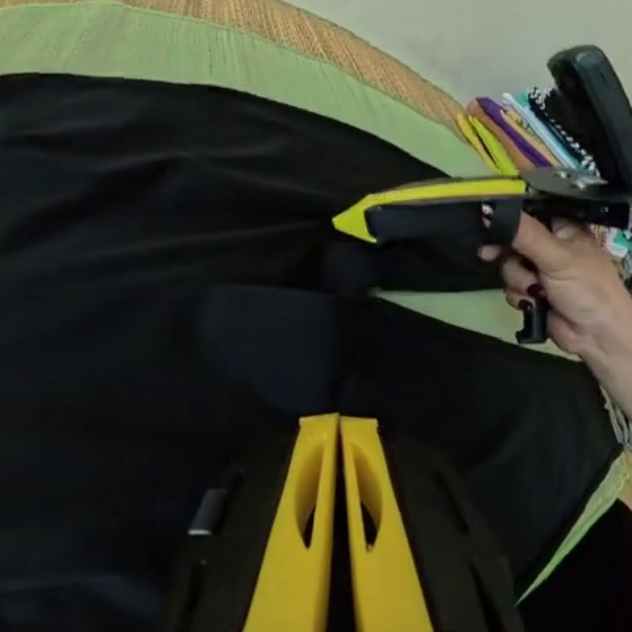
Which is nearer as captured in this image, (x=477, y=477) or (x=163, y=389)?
(x=163, y=389)

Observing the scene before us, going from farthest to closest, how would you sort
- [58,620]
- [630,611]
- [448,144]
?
[448,144] > [630,611] > [58,620]

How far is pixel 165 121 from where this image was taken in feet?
1.059

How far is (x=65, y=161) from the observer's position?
0.800ft

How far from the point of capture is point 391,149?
0.595 meters

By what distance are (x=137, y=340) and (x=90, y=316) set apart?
0.110 ft

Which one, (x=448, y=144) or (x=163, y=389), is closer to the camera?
(x=163, y=389)

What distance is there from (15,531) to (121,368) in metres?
0.107

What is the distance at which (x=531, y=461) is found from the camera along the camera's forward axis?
38.1cm

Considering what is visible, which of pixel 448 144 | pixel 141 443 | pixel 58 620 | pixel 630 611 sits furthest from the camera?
pixel 448 144

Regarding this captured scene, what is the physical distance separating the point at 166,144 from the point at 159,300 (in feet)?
0.546

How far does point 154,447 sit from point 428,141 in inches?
30.55

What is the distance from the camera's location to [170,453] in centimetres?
18.4

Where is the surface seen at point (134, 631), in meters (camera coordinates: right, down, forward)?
(-0.093, 0.141, 0.120)

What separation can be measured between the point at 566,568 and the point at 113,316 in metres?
0.636

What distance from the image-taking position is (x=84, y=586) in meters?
0.122

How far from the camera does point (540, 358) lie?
1.740 feet

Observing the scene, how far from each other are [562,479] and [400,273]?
0.359 metres

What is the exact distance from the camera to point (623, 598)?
319 millimetres

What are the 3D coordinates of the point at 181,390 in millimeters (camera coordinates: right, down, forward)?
(-80, 40, 209)

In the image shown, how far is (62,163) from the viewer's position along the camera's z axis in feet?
0.795

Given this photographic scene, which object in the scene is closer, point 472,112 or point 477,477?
point 477,477

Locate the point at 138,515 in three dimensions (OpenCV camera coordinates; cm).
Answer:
(-9.3, 9.4, 15.7)
